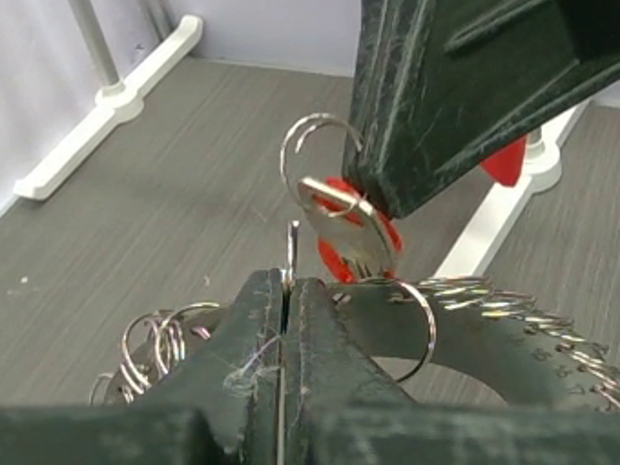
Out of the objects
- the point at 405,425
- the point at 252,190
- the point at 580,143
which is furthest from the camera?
the point at 252,190

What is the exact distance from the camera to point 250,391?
0.09 m

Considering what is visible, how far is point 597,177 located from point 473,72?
572 mm

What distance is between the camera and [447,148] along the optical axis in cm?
14.7

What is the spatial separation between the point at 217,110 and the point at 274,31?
0.507ft

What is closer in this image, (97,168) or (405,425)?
(405,425)

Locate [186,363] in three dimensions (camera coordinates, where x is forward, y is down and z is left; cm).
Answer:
(9.6, 1.8, 1.7)

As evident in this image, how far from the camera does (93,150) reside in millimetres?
872

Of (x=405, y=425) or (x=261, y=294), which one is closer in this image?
(x=405, y=425)

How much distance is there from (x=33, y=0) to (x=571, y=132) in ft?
2.07

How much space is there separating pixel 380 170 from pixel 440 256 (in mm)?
520

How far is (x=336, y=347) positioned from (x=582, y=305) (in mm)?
528

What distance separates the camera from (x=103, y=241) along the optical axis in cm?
75.8

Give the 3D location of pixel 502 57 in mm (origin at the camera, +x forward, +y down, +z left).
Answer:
(155, -38, -42)

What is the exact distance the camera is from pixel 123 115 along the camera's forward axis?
2.936 feet

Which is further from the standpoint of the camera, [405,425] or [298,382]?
[298,382]

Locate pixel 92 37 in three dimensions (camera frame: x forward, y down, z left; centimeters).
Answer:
(82.8, -23.0, 25.8)

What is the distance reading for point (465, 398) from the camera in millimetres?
553

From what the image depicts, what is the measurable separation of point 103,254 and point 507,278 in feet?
1.33

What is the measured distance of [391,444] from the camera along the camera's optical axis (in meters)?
0.04

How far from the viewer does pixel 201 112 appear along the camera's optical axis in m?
0.88

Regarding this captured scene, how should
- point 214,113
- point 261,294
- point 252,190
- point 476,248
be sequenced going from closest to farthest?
point 261,294 < point 476,248 < point 252,190 < point 214,113

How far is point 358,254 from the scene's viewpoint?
15.0 cm
